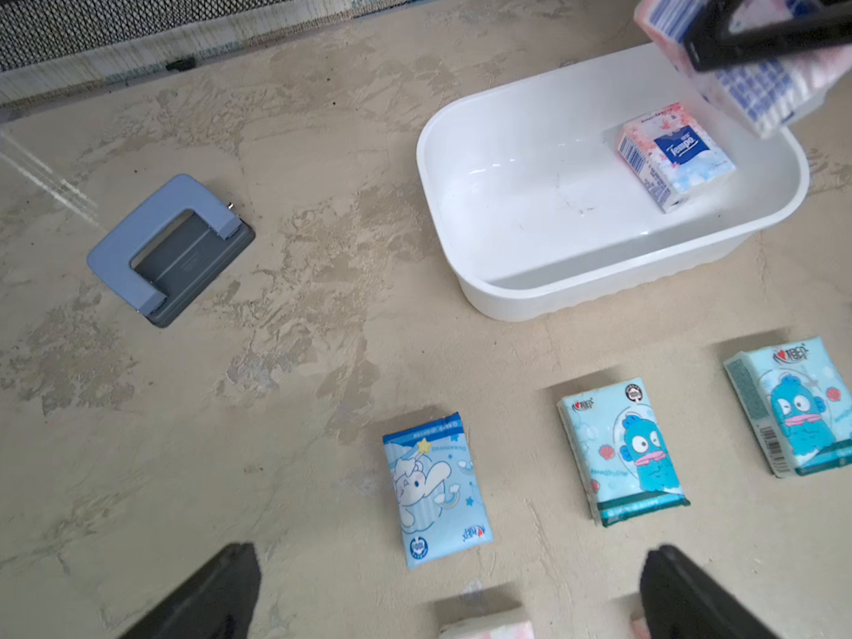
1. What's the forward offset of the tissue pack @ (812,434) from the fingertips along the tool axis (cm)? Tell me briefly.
I'd say 12.2 centimeters.
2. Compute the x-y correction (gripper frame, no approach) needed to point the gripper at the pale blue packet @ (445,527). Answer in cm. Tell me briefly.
You'd move 0.4 centimeters to the left and 10.7 centimeters down.
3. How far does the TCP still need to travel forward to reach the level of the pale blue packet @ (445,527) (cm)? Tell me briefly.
9.6 centimeters more.
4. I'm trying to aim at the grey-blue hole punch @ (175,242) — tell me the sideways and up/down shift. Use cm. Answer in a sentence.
The move is 22.3 centimeters to the left and 0.0 centimeters up.
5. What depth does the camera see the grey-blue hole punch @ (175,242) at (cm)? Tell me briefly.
I'd say 32.9 centimeters.
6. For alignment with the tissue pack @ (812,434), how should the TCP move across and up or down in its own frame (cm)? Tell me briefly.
Shift 20.7 centimeters to the right and 6.6 centimeters down.
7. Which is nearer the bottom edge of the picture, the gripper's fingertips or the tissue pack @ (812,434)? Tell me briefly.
The gripper's fingertips are closer to the bottom edge than the tissue pack @ (812,434).
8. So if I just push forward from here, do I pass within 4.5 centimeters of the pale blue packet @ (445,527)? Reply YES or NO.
NO
